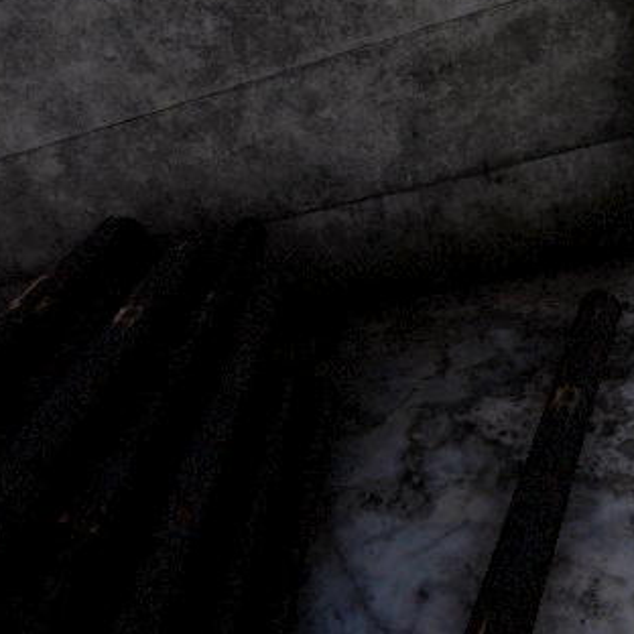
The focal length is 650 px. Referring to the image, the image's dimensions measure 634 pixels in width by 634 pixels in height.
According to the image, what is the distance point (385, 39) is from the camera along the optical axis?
5333mm

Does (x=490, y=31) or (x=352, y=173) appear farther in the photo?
(x=352, y=173)

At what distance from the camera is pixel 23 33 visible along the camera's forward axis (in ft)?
19.1

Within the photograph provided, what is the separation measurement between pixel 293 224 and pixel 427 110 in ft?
5.61

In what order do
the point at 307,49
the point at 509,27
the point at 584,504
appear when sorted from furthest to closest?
the point at 307,49 > the point at 509,27 > the point at 584,504

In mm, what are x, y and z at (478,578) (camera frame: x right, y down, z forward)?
(932, 1483, 3801)

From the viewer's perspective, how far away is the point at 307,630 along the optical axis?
388 centimetres

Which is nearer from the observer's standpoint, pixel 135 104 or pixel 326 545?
pixel 326 545

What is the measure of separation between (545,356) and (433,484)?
152cm

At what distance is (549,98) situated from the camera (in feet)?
17.6

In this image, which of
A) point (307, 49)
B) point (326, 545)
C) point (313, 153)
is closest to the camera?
point (326, 545)

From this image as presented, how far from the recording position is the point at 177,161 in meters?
6.26

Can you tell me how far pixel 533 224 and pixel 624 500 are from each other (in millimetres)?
2882

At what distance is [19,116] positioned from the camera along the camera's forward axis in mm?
6288

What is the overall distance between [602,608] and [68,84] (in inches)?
232

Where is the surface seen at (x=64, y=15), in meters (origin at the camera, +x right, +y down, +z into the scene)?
(-2.24, -2.69, 5.68)

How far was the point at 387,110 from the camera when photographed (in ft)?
18.5

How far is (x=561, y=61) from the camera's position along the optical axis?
5.20 m

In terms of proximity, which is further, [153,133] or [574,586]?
[153,133]

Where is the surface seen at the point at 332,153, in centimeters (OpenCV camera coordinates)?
(15, -153, 595)

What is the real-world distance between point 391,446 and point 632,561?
183cm

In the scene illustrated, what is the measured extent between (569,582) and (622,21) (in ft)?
13.6

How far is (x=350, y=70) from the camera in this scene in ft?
18.1
